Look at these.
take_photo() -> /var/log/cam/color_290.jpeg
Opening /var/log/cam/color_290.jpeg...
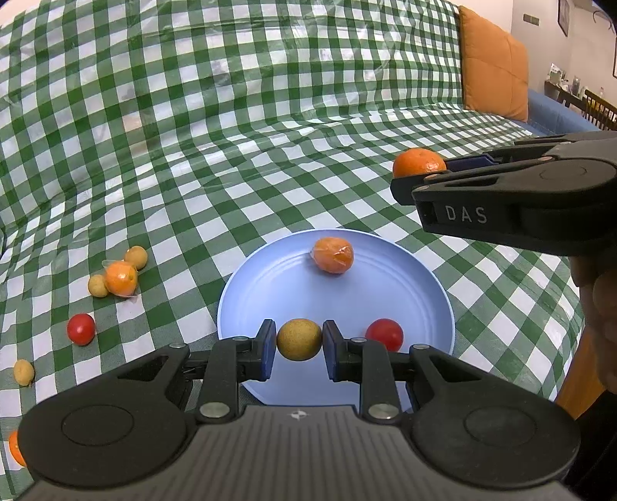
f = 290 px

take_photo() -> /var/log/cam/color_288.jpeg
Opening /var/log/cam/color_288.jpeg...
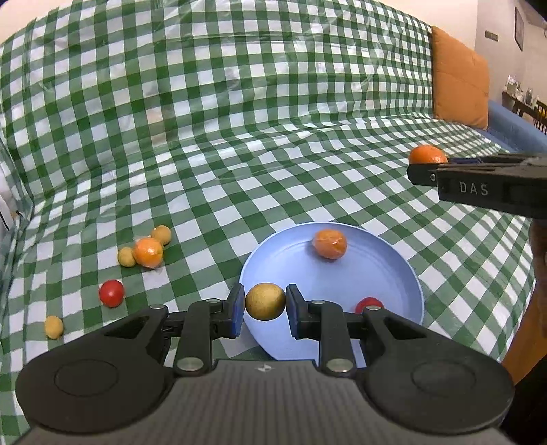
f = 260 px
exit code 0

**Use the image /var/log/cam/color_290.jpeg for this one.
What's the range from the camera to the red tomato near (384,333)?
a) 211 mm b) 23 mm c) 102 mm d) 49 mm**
a

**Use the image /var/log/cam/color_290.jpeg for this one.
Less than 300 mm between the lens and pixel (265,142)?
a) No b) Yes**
a

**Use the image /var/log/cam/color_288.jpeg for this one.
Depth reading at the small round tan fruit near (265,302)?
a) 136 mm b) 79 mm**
a

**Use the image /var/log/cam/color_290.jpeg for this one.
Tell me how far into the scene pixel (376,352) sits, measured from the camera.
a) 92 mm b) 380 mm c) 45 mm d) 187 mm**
a

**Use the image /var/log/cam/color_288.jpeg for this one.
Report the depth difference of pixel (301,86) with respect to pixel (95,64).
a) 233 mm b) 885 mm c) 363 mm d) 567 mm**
a

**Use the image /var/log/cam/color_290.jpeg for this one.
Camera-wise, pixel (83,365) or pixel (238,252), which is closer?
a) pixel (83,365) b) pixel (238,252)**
a

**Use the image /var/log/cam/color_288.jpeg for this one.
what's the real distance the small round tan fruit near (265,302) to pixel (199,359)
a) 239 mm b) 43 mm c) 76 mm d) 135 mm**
c

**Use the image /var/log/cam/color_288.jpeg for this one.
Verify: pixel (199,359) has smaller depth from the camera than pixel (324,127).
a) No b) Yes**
b

